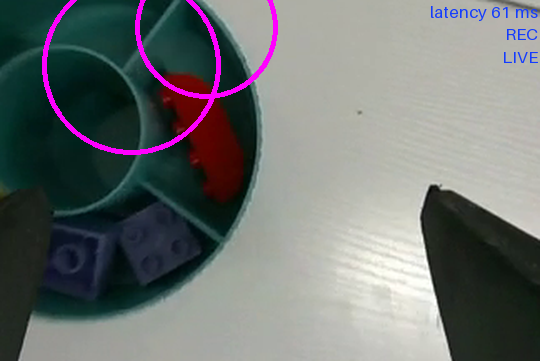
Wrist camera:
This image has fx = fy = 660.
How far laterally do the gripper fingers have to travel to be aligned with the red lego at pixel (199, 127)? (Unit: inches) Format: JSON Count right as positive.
{"right_in": -0.9}
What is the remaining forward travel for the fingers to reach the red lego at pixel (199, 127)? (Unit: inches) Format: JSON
{"estimate_in": 4.7}
